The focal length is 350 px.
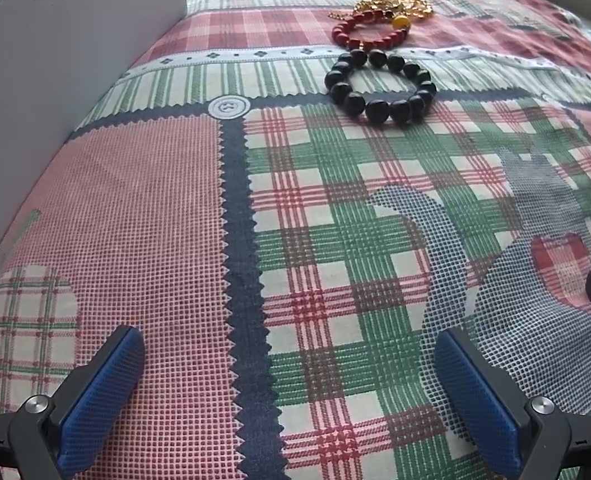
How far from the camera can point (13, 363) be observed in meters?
0.094

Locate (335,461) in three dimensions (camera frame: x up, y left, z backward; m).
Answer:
(-0.062, -0.012, -0.083)

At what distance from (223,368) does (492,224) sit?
0.124 m

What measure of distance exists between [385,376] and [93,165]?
16.1cm

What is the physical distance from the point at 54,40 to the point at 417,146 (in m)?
0.204

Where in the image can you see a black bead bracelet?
(379,88)

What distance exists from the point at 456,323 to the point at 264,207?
87 mm

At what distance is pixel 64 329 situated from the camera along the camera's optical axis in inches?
4.13

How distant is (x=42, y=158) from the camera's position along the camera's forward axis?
148 millimetres

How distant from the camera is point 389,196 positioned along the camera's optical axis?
0.144m

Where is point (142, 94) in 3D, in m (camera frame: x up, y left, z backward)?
(0.089, 0.093, -0.183)

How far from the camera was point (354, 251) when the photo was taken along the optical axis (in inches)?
5.08

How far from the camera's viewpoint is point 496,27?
0.278 metres

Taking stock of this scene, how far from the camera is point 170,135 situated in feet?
0.537

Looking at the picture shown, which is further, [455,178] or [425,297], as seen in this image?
[455,178]

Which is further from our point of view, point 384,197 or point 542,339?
point 384,197

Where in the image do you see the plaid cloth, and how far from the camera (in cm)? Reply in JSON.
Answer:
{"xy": [319, 254], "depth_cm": 12.8}

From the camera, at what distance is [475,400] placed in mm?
76

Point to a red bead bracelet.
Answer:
(370, 30)

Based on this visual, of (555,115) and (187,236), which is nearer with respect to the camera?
(187,236)
